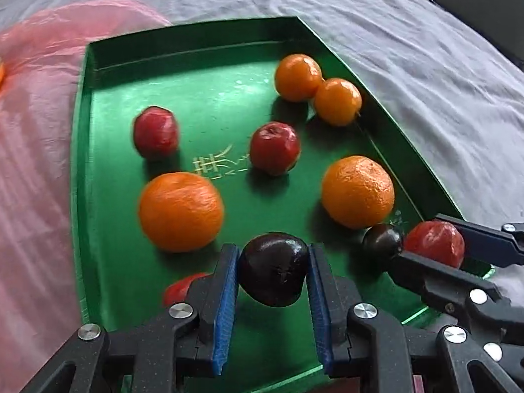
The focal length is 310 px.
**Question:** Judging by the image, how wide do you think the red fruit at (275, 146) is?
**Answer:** I'd estimate 32 mm.

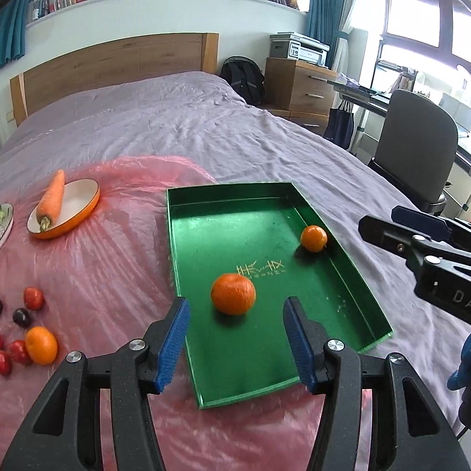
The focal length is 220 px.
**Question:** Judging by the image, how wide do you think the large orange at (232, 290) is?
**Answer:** I'd estimate 45 mm.

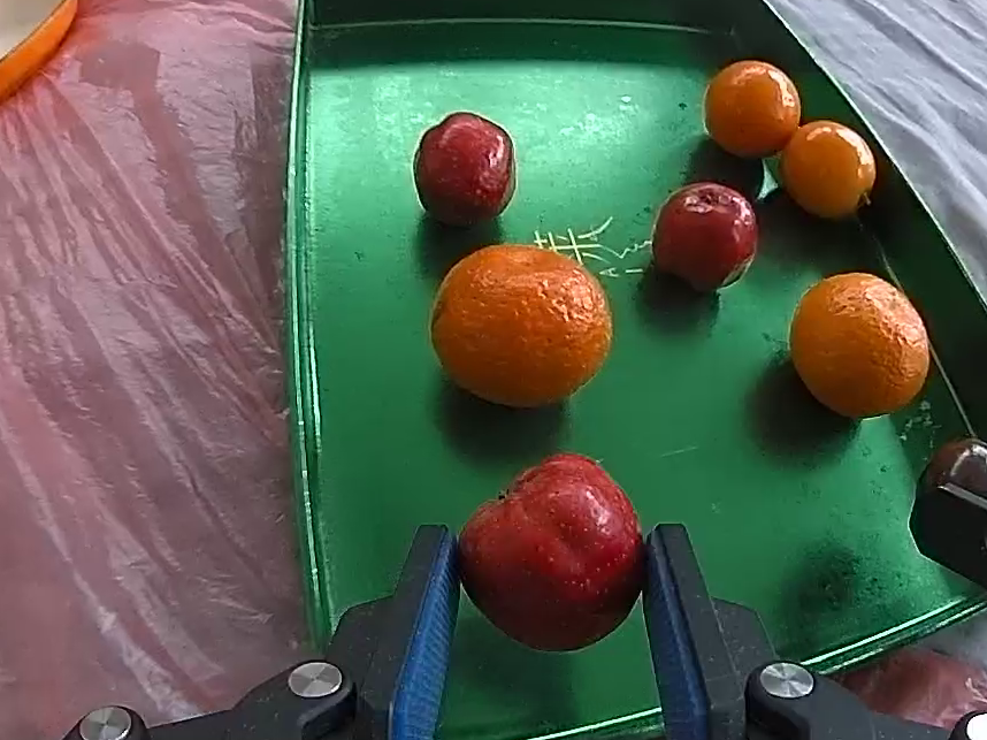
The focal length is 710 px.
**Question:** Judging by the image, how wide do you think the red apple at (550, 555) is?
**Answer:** I'd estimate 31 mm.

